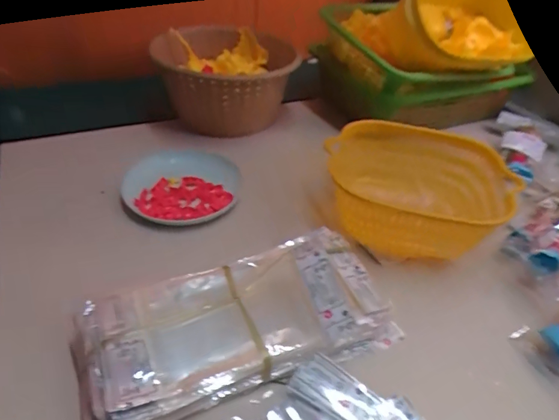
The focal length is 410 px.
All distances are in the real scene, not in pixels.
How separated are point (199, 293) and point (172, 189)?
0.616ft

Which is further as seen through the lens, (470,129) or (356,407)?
(470,129)

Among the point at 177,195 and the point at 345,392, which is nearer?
the point at 345,392

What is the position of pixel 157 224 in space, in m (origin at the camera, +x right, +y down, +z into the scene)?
(-0.138, 0.017, 0.467)

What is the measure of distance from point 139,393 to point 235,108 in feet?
1.32

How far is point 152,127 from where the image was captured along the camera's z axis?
1.968 ft

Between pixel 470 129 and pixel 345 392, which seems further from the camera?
pixel 470 129

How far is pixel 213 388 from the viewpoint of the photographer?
1.017ft

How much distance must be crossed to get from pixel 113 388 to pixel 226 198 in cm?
25.3

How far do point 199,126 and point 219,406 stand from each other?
385 mm

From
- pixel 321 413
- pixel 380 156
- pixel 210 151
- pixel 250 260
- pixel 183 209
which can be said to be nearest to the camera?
pixel 321 413

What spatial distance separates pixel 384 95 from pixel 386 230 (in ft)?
0.80

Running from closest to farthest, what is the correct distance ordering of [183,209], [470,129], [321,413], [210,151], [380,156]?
[321,413], [183,209], [380,156], [210,151], [470,129]

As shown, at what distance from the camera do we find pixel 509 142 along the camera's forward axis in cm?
60.0

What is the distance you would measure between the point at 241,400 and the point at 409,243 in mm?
225

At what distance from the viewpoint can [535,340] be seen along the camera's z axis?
1.226 ft

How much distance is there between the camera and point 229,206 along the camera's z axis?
488 mm

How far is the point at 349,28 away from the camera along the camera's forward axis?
63.2cm

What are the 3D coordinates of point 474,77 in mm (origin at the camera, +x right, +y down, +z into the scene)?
(298, -202, 626)

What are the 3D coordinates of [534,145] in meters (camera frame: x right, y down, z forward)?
(0.375, -0.094, 0.604)

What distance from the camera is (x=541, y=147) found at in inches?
23.82

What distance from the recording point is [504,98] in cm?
69.1

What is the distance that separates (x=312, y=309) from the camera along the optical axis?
351 millimetres
